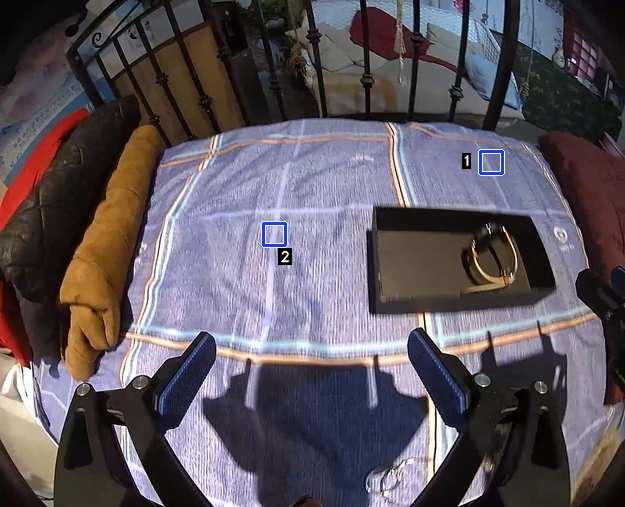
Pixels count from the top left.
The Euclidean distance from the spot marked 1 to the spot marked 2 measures fourteen inches.
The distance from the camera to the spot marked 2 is ten inches.
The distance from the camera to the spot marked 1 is eleven inches.
